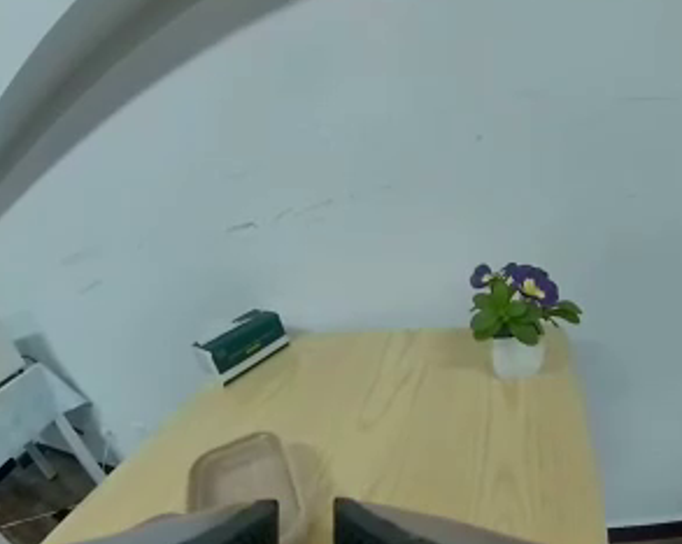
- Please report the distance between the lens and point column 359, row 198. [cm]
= 59.9
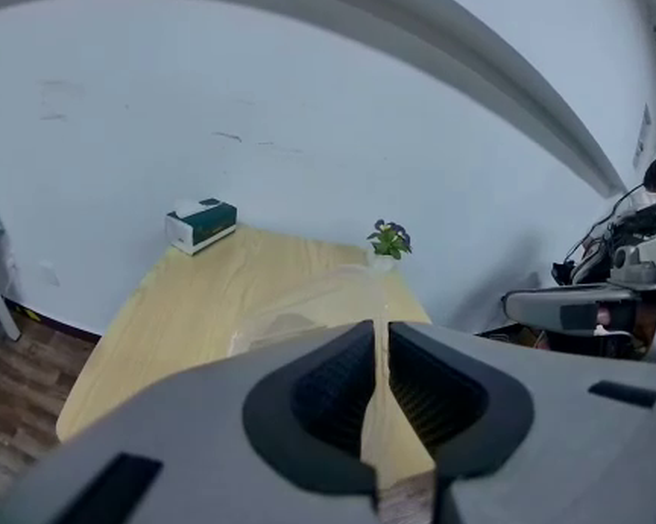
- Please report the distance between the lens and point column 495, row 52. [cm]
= 38.1
